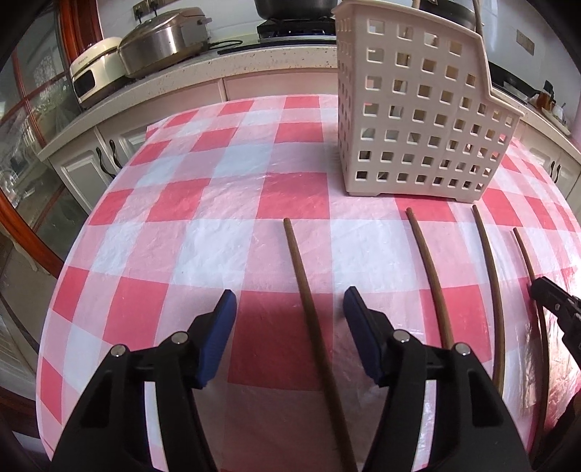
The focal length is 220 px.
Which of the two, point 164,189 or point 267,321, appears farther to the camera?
point 164,189

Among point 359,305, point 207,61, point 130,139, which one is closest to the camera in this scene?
point 359,305

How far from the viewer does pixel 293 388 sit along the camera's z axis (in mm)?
99

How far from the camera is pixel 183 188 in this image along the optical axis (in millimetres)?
206

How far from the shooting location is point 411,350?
6.2 centimetres

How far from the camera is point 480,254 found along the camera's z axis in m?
0.132

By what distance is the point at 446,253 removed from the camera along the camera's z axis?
0.137 m

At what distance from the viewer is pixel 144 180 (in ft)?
0.753

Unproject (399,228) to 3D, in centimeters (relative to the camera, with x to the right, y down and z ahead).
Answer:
(8.2, -0.8, 15.4)

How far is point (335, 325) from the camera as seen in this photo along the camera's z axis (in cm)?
11.9

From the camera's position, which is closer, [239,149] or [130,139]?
[239,149]

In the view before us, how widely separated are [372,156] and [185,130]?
29.9 cm

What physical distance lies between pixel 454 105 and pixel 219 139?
0.261m

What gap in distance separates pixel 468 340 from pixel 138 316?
0.225 metres

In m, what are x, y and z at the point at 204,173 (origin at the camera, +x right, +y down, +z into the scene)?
(-0.089, -0.069, 0.217)

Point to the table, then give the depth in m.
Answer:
[203, 203], 0.188 m

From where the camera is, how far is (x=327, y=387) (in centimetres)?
9.8

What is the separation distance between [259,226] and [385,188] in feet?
0.340
